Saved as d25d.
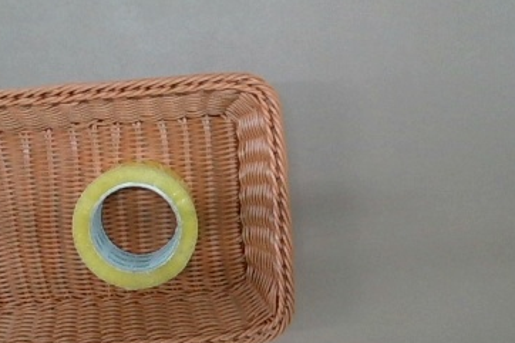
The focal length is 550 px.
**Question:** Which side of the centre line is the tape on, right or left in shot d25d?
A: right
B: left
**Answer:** B

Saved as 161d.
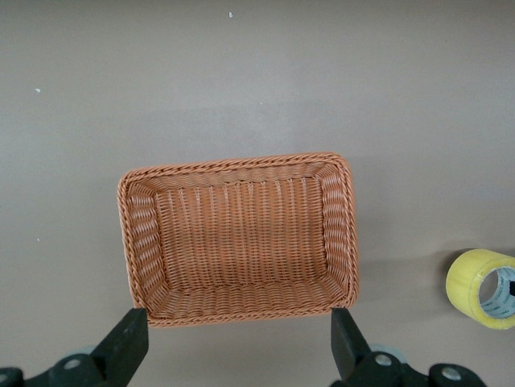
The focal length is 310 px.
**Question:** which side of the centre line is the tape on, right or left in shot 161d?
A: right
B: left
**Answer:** A

